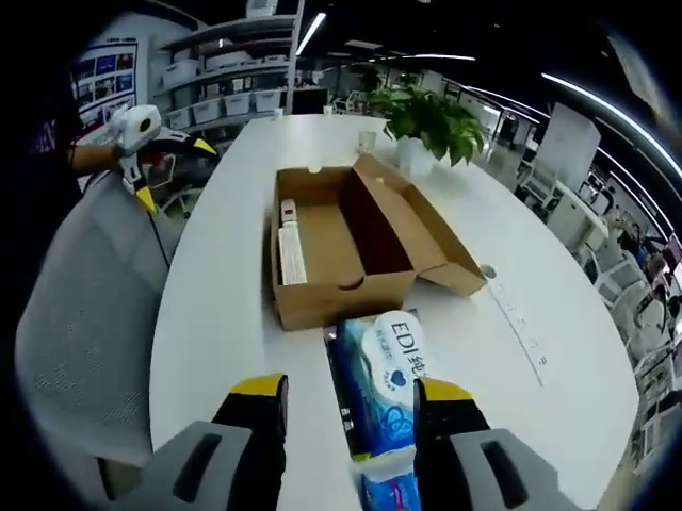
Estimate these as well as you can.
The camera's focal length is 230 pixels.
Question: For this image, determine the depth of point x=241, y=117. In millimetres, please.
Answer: Its depth is about 1586 mm.

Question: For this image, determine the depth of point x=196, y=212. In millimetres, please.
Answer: Its depth is about 413 mm.

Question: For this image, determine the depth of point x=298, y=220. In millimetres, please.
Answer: Its depth is about 415 mm.

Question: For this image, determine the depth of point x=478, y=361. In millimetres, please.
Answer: Its depth is about 267 mm.

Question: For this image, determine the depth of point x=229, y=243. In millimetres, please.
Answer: Its depth is about 359 mm.

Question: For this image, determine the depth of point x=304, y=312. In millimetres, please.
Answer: Its depth is about 239 mm.

